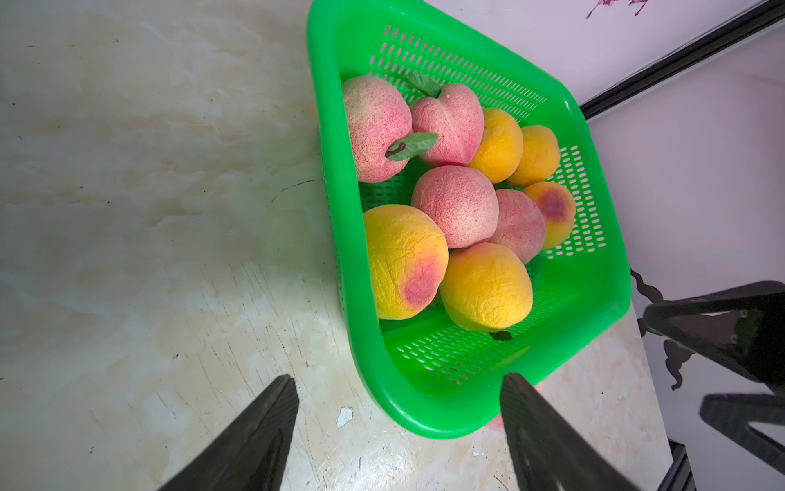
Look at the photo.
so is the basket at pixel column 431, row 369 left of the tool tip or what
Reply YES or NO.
NO
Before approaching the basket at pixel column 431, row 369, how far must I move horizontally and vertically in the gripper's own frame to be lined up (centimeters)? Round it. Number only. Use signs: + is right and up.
(2, -7)
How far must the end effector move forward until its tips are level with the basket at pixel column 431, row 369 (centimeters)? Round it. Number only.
6
